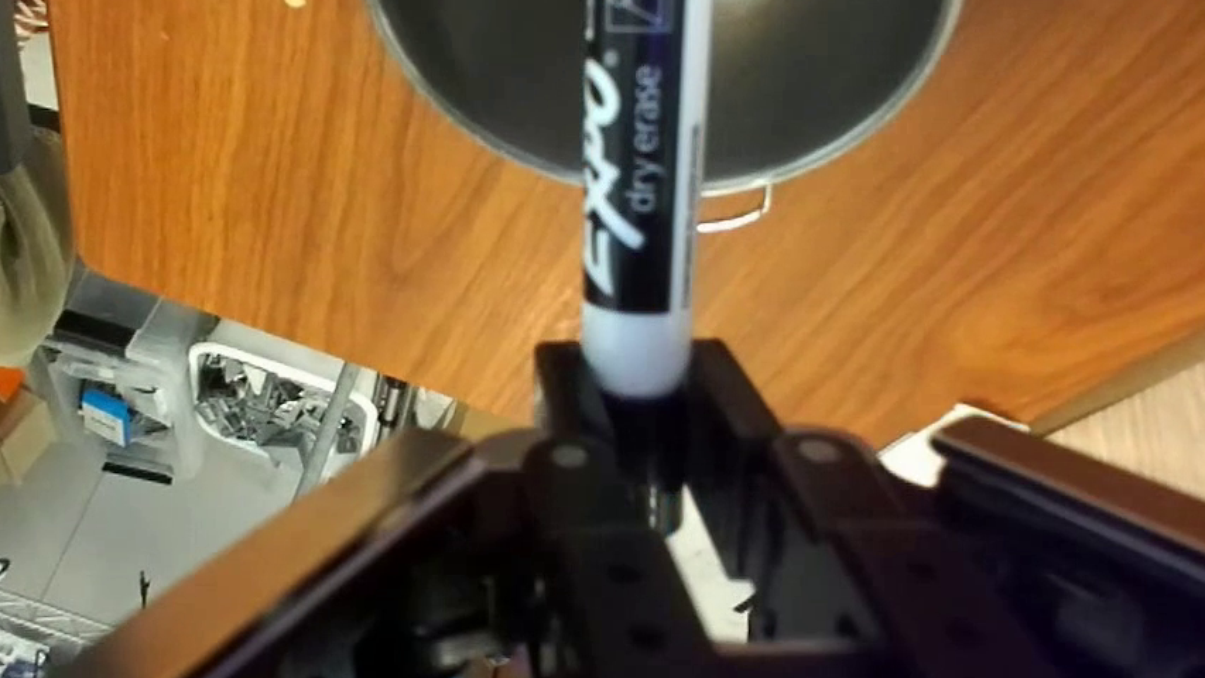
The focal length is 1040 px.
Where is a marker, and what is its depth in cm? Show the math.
Location: (644, 325)
Edge pixels: (584, 88), (707, 92)
Apparent size = √((707 − 584)² + (92 − 88)²) = 123 px
Real size ≈ 1.7 cm
Distance = focal length × real size ÷ apparent size = 1040 × 1.7 ÷ 123 = 14.4 cm
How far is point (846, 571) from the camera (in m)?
0.098
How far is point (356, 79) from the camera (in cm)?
29.7
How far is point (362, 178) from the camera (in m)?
0.334
